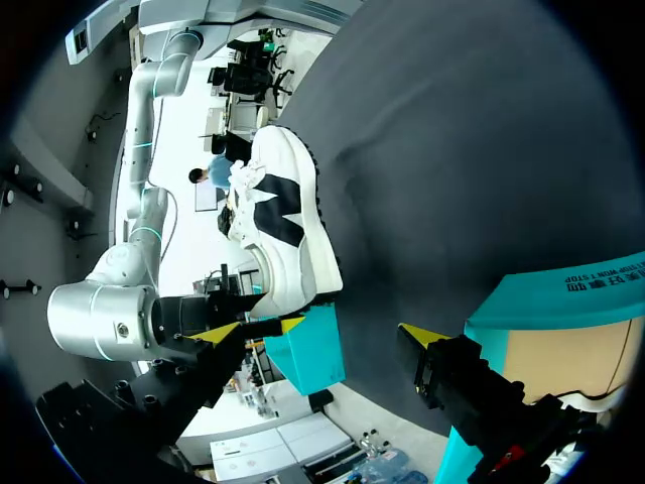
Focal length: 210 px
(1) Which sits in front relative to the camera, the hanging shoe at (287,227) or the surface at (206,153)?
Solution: hanging shoe at (287,227)
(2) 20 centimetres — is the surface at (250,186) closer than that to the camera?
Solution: No.
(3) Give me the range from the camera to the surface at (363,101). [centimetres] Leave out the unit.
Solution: 35.2
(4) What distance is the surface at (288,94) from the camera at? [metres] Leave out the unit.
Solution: 2.380
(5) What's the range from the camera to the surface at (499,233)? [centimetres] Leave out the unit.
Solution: 18.8
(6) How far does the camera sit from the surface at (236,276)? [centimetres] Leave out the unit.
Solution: 266.6
